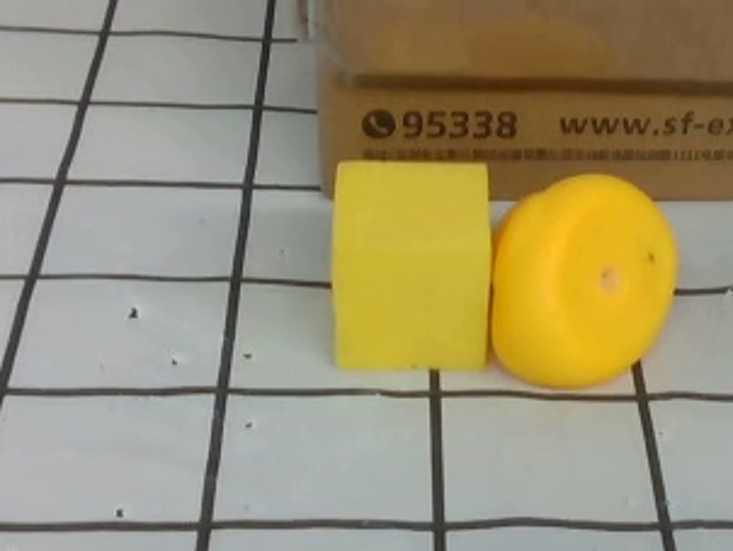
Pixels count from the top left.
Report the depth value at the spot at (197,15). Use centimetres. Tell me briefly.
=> About 48.2 cm.
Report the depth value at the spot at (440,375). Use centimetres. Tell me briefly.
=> About 34.5 cm.
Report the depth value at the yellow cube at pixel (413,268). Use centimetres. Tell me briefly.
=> About 32.8 cm.
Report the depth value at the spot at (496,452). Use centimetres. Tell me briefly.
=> About 32.4 cm.
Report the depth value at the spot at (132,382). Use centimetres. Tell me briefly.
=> About 34.5 cm.
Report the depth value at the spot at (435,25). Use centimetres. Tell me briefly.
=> About 35.9 cm.
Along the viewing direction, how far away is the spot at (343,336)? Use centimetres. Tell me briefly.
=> Approximately 34.0 cm.
